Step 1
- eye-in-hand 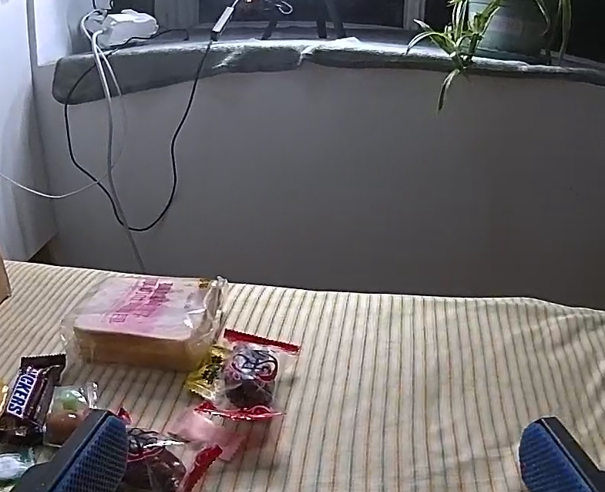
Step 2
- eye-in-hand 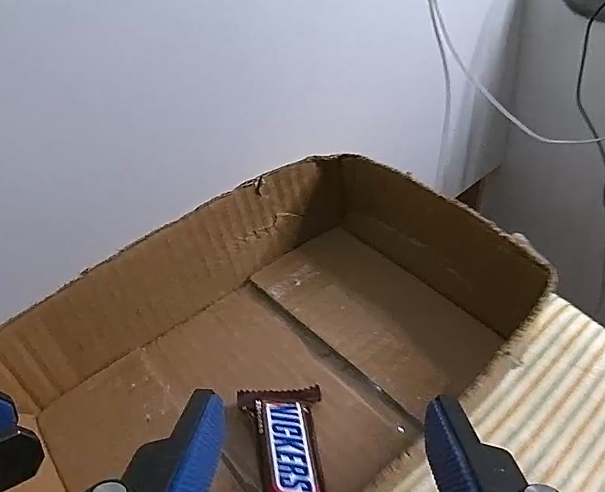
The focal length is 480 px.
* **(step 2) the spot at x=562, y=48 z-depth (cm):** 46
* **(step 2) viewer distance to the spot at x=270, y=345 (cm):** 26
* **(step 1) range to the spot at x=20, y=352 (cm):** 34
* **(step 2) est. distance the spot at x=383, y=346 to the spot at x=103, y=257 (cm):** 18
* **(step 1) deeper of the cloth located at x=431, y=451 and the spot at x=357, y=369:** spot at x=357, y=369
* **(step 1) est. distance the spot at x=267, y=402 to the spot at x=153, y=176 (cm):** 55
